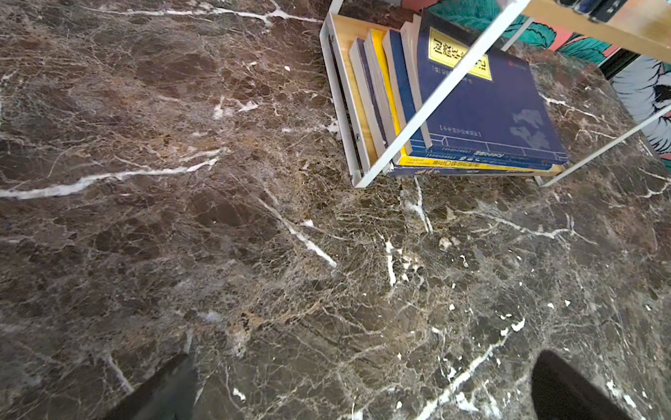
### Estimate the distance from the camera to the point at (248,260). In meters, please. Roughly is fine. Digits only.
0.27

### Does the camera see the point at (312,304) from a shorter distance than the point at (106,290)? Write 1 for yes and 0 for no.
0

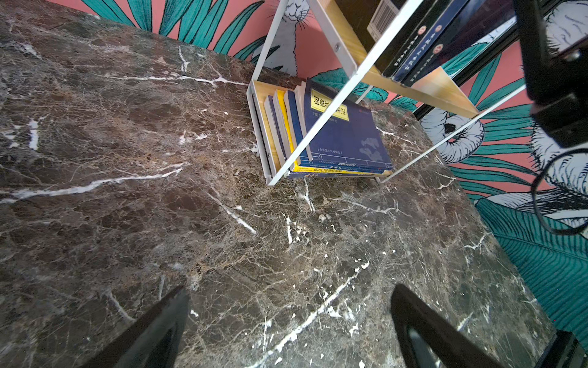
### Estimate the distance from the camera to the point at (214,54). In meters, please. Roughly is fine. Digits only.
0.44

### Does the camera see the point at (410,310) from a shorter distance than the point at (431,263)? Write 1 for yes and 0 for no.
1

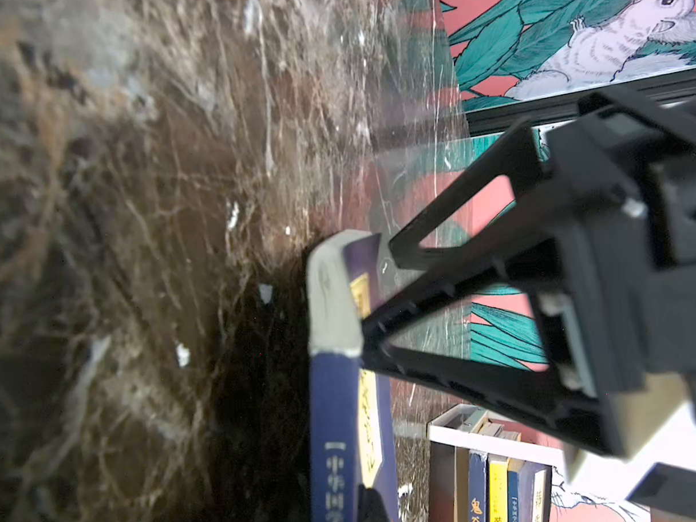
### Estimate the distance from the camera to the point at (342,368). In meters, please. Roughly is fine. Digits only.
0.08

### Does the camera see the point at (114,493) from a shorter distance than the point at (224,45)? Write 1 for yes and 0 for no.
1

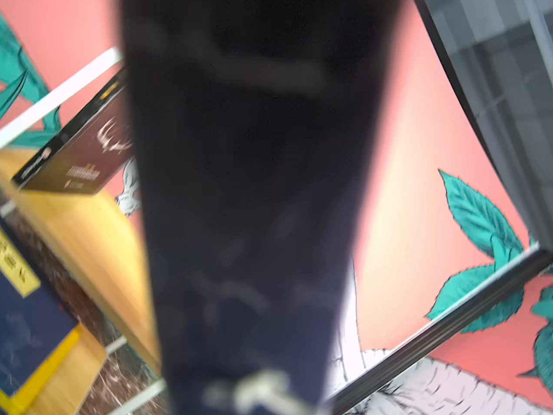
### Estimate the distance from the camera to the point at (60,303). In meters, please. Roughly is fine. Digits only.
0.38

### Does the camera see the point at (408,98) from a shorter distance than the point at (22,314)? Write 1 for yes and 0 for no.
0

